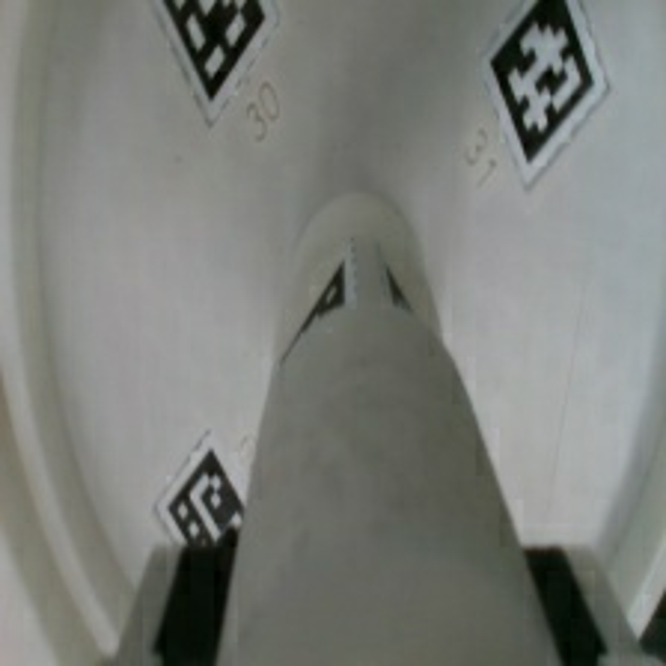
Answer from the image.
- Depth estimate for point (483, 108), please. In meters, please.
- Roughly 0.130 m
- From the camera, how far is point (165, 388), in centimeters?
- Roughly 14.7 cm
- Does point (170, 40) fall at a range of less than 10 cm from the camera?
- No
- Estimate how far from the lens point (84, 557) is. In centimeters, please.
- Roughly 14.7 cm
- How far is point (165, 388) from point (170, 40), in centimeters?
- Roughly 5.9 cm
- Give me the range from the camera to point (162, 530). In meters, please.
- Roughly 0.157 m
